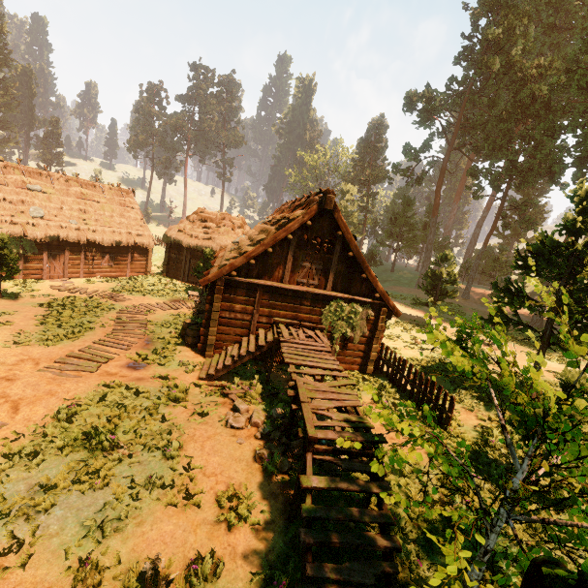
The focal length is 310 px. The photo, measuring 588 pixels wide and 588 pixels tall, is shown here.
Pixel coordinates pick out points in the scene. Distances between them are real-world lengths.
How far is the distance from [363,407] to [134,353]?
370 inches

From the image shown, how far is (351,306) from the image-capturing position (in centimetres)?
1446

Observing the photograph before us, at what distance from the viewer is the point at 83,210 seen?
25382mm

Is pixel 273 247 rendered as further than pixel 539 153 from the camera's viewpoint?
No

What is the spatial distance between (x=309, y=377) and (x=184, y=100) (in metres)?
77.6

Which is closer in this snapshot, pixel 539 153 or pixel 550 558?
pixel 550 558

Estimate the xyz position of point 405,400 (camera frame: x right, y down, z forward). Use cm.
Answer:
(455, 436, 1268)

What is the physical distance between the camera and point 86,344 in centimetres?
1266

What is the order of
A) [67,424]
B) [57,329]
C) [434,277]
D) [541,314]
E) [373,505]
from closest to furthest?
[373,505] < [67,424] < [541,314] < [57,329] < [434,277]

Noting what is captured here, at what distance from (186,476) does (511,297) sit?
1309cm

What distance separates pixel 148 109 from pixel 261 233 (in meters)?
68.3

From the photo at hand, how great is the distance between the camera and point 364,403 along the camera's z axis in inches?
469

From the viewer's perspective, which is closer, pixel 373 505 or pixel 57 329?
pixel 373 505

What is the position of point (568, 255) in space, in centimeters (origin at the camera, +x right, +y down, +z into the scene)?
(1144, -162, 1305)

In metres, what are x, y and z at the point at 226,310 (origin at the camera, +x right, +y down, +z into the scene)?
(-2.98, 0.72, 13.56)

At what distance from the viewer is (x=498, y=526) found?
410 cm

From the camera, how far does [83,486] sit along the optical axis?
20.7 ft

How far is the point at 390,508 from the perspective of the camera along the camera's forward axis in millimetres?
6770

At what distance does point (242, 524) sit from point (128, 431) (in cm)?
398

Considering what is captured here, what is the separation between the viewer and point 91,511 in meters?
5.93

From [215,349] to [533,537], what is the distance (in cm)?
1166

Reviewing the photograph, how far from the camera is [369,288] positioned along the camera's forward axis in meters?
14.9

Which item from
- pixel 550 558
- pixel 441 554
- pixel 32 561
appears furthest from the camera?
pixel 441 554
